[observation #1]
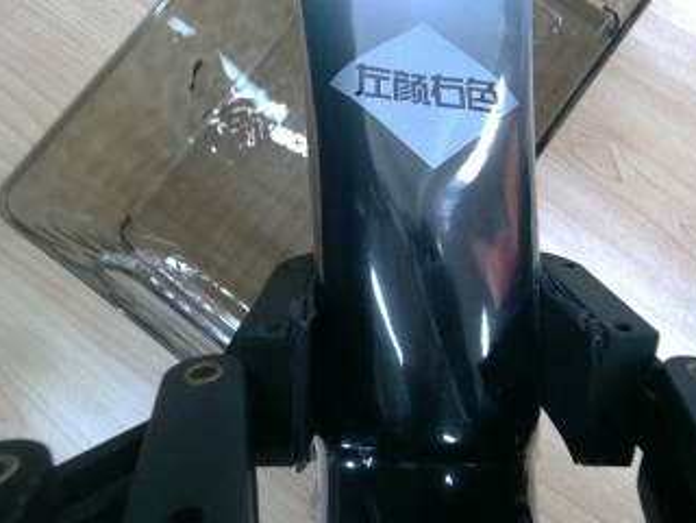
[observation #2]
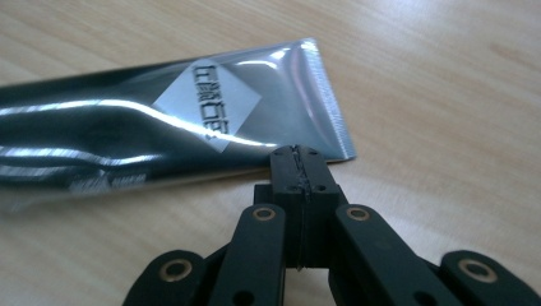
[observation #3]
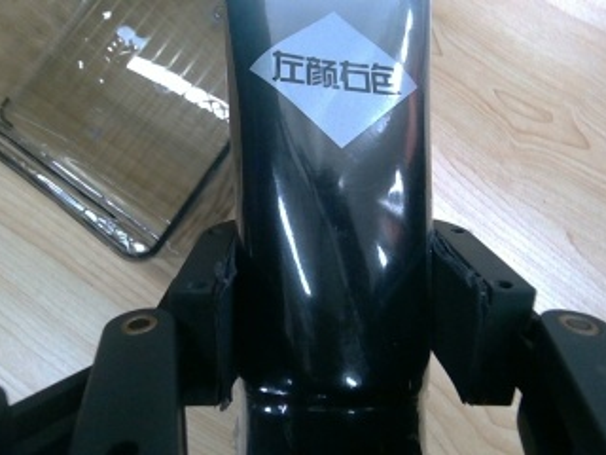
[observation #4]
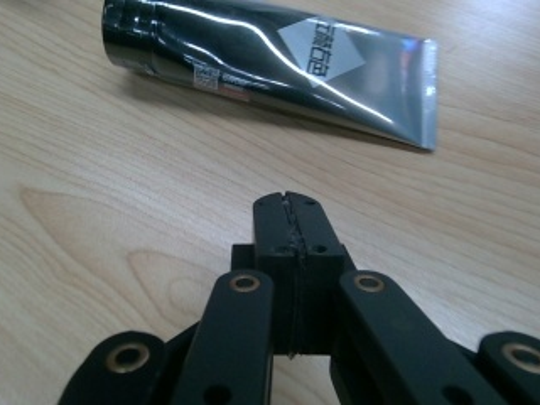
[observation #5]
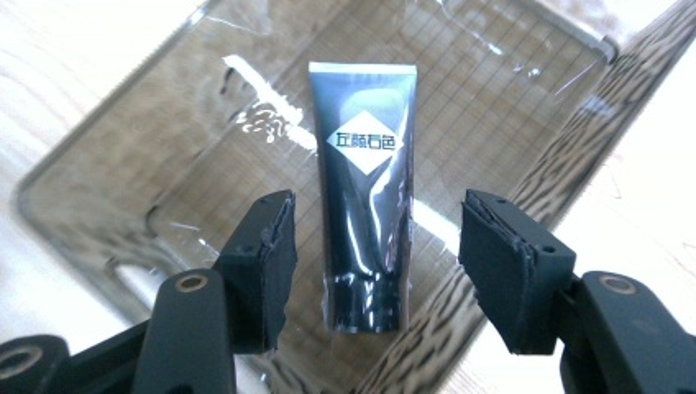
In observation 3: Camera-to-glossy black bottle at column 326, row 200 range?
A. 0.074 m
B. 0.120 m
A

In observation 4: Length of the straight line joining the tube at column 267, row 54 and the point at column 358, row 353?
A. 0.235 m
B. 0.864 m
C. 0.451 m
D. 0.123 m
D

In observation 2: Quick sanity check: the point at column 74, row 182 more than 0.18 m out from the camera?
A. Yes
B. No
B

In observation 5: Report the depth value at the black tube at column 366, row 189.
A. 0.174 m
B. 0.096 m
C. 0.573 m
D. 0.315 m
A

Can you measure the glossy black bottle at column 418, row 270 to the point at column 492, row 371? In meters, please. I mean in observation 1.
0.020 m.

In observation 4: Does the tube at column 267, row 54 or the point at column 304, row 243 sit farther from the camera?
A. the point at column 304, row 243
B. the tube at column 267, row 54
B

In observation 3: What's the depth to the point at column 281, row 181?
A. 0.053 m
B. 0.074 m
B

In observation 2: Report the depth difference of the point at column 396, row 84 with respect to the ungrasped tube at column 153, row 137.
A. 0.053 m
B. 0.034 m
B

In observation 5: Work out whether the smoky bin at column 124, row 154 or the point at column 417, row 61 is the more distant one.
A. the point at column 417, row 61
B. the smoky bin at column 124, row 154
A

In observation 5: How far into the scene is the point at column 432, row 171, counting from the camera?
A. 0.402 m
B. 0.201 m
B

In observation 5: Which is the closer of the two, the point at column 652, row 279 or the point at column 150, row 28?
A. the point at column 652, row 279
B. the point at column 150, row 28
A

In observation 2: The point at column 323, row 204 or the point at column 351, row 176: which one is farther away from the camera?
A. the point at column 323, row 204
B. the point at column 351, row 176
B

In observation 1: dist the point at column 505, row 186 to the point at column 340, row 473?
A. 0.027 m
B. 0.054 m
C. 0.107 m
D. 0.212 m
B

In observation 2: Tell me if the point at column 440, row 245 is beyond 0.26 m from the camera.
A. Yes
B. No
B

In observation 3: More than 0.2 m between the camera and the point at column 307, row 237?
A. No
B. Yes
A

